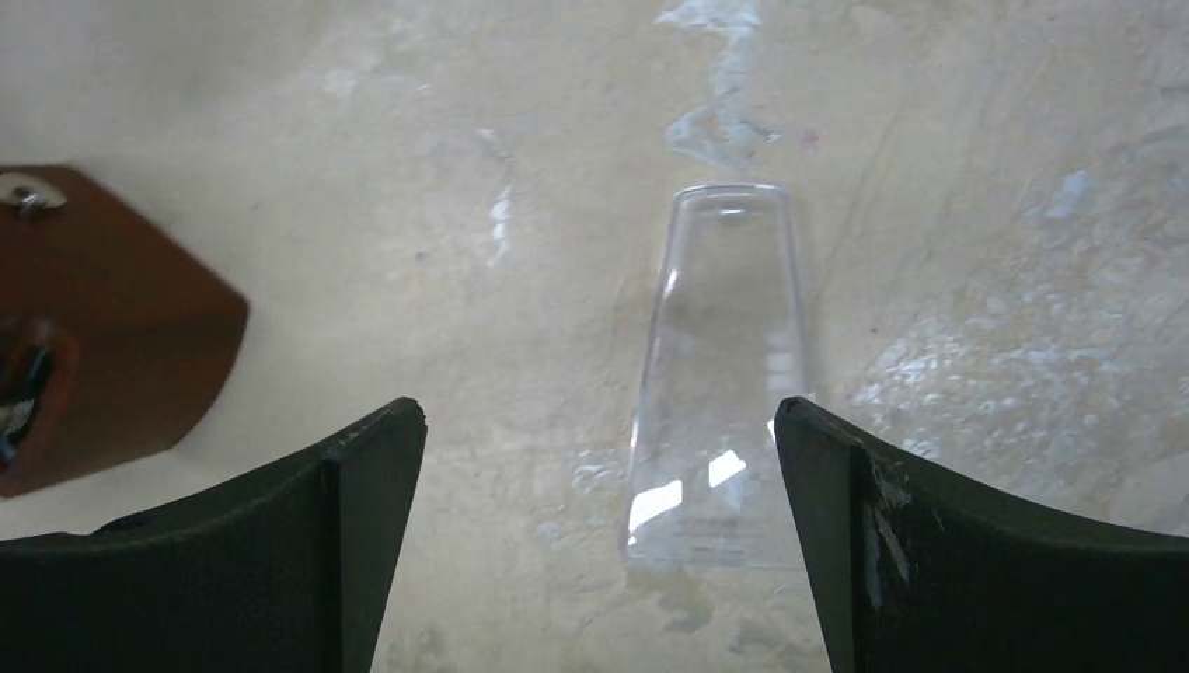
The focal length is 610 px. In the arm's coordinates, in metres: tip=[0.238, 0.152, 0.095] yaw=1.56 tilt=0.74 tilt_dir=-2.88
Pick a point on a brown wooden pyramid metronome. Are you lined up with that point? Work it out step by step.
Brown wooden pyramid metronome: pixel (121, 318)
Where the gripper would land if lowered straight down: (654, 346)
Error right in the image ≈ -0.177 m
Error up in the image ≈ 0.014 m
Image right, in the arm's axes = (cos(yaw), sin(yaw)) = (cos(1.56), sin(1.56)) = (0.011, 1.000)
Image up, in the arm's axes = (-sin(yaw), cos(yaw)) = (-1.000, 0.011)
Move = error right * image right + error up * image up = -0.177 * (0.011, 1.000) + 0.014 * (-1.000, 0.011) = (-0.016, -0.177) m
Goal = tip + move = (0.238, 0.152) + (-0.016, -0.177) = (0.222, -0.025) m
Length of the move = sqrt((-0.016)^2 + (-0.177)^2) = 0.178 m
Lined up (within 0.02 m)? 0.178 >= 0.02, so no
